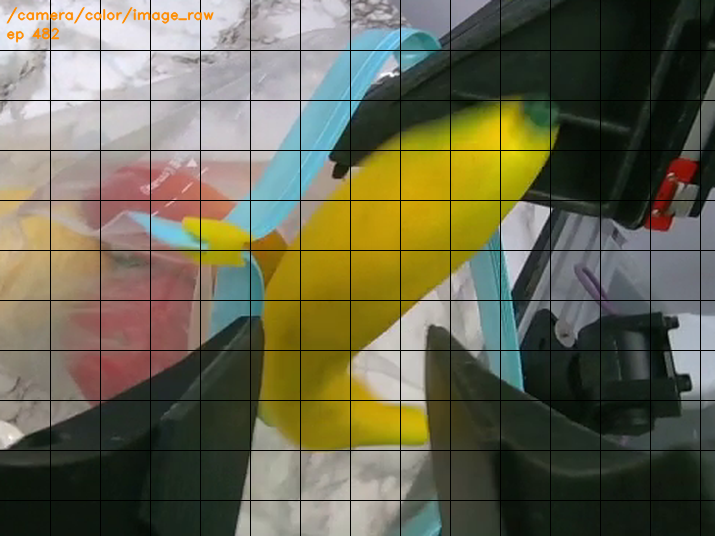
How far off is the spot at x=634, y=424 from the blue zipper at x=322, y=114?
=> 38.2cm
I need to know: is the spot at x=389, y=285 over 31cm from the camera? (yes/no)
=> No
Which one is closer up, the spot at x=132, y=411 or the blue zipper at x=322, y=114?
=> The spot at x=132, y=411
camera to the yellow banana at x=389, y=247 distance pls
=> 14.7cm
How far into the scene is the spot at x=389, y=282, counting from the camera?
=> 15.0cm
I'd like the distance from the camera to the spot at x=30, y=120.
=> 37.3cm
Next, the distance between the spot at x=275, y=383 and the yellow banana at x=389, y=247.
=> 5.5cm
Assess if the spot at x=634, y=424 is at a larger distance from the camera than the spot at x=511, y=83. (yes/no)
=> Yes
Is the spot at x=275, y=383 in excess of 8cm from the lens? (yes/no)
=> Yes
